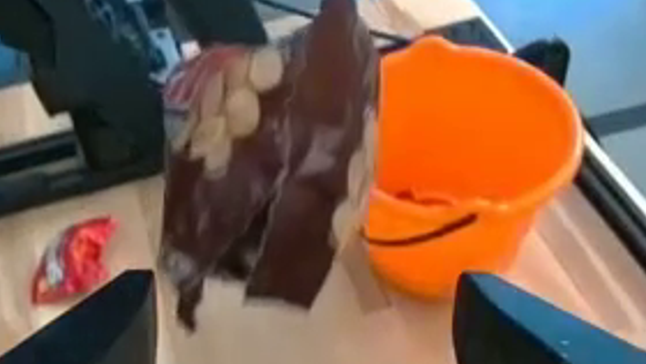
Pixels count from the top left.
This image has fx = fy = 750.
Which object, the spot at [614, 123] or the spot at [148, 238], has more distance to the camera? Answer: spot at [614, 123]
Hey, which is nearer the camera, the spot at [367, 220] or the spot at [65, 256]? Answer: spot at [367, 220]
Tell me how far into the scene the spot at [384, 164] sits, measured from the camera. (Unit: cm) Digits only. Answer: 60.8
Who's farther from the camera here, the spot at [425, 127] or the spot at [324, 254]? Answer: spot at [425, 127]
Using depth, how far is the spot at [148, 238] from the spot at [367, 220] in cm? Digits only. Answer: 22.5
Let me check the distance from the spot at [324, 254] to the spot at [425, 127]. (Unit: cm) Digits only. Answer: 51.6
